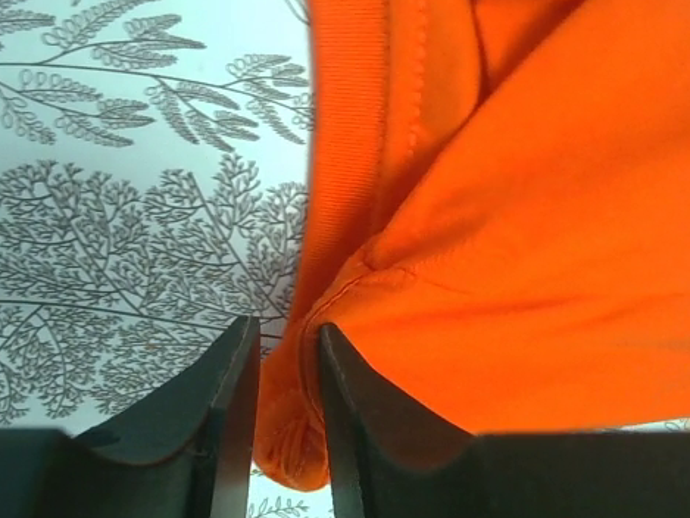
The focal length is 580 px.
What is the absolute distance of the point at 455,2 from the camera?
14.1cm

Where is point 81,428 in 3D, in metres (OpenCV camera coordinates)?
(-0.081, 0.052, 0.170)

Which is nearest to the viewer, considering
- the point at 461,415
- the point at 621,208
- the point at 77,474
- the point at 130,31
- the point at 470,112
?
the point at 77,474

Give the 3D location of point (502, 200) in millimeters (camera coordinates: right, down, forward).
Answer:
(42, -16, 162)

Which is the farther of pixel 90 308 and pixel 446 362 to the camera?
pixel 446 362

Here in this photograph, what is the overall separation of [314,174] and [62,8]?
72mm

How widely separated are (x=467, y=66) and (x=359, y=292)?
0.06 metres

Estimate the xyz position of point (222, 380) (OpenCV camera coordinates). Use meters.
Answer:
(-0.021, 0.021, 0.098)

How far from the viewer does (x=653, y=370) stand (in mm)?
214

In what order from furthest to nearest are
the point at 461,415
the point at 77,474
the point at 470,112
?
the point at 461,415 → the point at 470,112 → the point at 77,474

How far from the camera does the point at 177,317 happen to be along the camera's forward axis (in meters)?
0.16

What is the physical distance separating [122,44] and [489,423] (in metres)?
0.16

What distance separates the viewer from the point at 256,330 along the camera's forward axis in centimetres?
13.8

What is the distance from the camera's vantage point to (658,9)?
15.2cm

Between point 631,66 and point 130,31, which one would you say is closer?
point 130,31

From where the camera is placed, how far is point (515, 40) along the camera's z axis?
0.492ft

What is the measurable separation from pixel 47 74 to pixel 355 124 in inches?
2.96

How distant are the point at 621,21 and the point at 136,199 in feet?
0.43

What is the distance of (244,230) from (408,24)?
6.7cm

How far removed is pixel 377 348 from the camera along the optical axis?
0.551ft

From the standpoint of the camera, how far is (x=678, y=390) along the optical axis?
0.22 metres

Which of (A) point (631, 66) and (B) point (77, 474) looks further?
(A) point (631, 66)

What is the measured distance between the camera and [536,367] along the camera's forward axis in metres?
0.19
